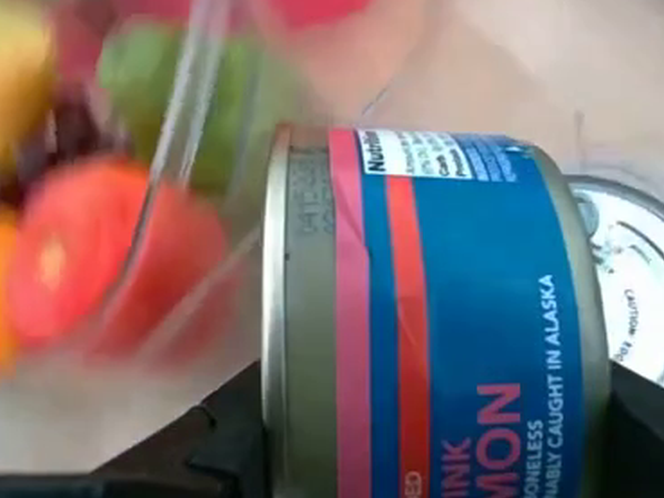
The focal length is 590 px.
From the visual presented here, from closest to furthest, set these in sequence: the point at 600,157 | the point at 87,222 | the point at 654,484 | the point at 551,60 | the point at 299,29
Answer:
the point at 654,484 → the point at 87,222 → the point at 600,157 → the point at 551,60 → the point at 299,29

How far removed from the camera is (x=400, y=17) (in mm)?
288

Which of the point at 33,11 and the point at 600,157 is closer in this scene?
the point at 600,157

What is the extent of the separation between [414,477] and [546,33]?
0.751 ft

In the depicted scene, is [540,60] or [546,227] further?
[540,60]

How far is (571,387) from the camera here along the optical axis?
0.073m

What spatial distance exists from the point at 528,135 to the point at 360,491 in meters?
0.190

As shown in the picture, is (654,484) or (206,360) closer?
(654,484)

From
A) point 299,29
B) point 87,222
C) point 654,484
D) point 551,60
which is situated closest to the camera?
point 654,484

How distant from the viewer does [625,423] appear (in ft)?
0.228

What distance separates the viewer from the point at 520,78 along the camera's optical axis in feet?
0.794

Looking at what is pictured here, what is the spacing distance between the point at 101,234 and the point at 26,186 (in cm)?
11.0

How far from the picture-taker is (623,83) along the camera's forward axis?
0.221m

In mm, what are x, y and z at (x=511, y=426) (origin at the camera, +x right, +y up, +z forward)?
(23, -22, 71)

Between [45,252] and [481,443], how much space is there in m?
0.164

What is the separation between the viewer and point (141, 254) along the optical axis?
18.8 cm

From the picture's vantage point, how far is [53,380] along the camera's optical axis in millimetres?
282

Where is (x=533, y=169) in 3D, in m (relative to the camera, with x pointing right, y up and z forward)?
(0.031, 0.012, 0.088)

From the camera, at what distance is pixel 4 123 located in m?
0.252

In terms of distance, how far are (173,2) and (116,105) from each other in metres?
0.115

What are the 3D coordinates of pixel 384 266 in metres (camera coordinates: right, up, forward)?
(0.007, -0.002, 0.074)

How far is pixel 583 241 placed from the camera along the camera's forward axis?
0.081 meters

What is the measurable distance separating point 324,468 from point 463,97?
0.690ft
